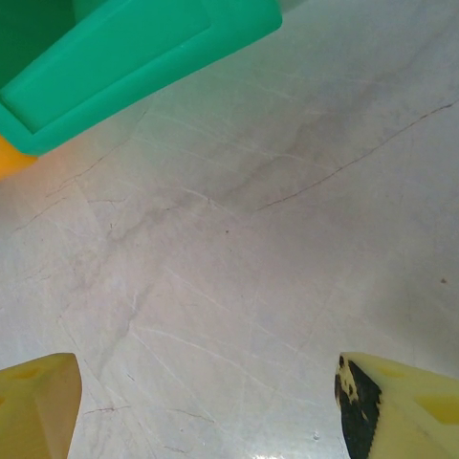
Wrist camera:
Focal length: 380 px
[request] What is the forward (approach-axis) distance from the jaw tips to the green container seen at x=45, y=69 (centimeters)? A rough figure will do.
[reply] 7
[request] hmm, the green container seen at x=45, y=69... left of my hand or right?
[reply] left
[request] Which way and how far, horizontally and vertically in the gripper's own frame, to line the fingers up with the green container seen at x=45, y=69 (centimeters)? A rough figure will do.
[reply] left: 6, up: 7
